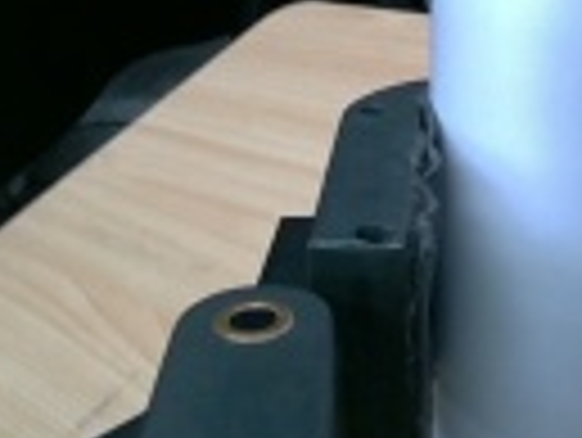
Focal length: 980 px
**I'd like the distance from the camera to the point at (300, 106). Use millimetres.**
515 mm

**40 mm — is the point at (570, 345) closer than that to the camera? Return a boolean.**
False

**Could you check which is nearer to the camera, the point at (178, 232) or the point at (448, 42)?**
The point at (448, 42)

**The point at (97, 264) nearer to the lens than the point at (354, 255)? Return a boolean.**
False

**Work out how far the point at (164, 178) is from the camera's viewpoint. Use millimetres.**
505 mm

